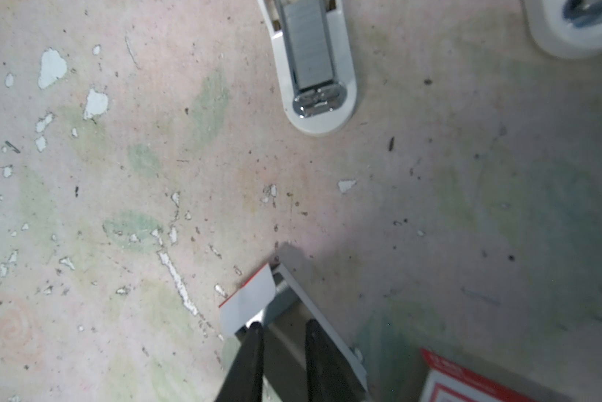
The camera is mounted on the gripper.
You point straight at the open red-and-white cardboard box @ (247, 301) after moving 1.3 cm to the left and 0.5 cm up.
